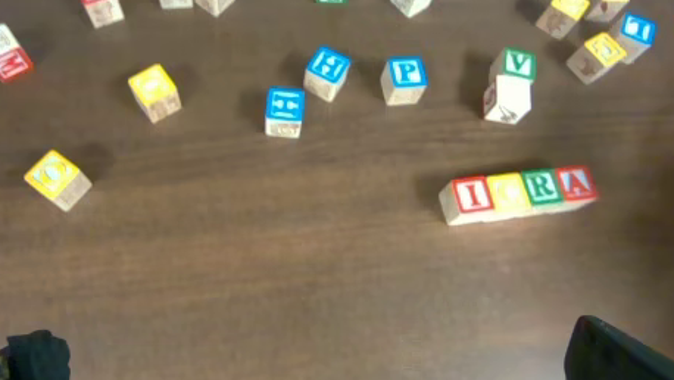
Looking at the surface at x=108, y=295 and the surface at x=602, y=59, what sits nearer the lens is the surface at x=108, y=295.
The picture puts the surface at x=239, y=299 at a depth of 364 millimeters.
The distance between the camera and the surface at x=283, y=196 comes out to 400 millimeters.
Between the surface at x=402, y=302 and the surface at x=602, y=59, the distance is 298 millimeters.
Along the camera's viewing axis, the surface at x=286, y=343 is 358 millimeters out.
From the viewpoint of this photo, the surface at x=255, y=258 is 377 millimeters away.
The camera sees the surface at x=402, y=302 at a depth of 382 millimeters.
